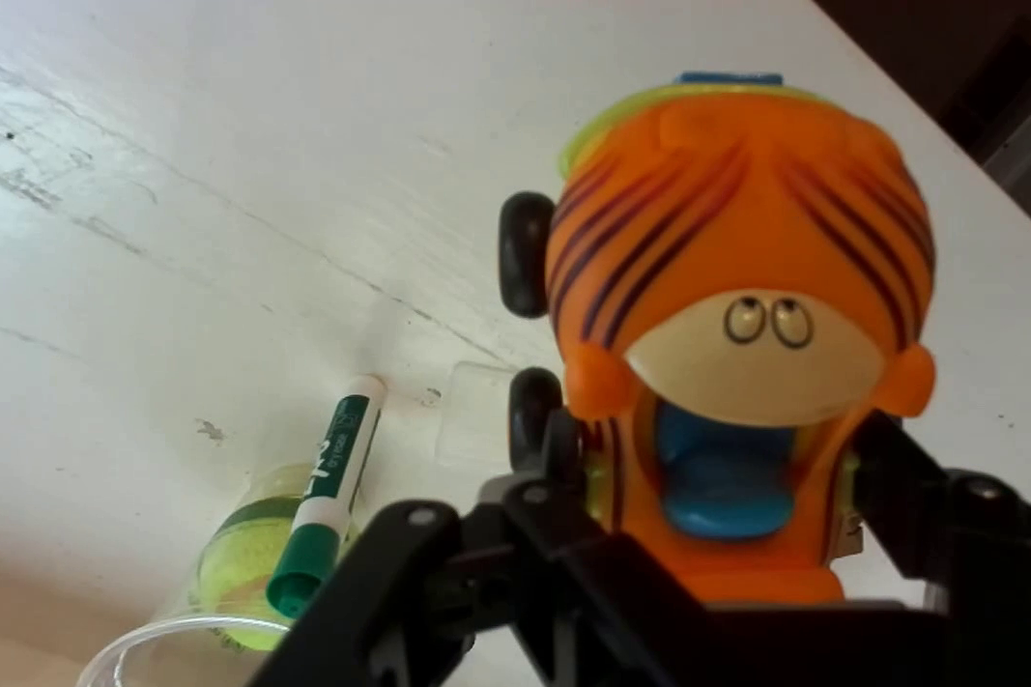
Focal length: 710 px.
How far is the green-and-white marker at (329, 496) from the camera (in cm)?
23.7
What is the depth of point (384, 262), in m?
0.279
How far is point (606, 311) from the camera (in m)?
0.126
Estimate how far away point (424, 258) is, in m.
0.281
